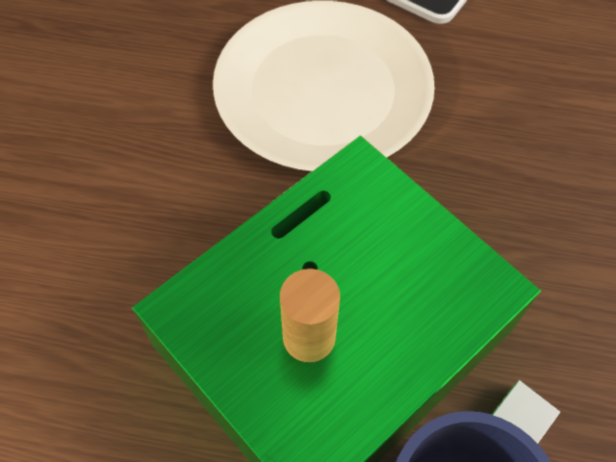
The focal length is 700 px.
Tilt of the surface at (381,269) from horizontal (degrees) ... 0
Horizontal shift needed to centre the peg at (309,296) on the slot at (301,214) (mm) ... 67
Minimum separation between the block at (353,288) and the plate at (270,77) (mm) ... 8
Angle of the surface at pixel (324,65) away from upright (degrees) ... 90
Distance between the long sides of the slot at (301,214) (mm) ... 8
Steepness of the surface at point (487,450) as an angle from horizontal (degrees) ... 89
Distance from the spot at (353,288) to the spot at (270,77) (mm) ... 193
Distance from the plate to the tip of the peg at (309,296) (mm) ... 48
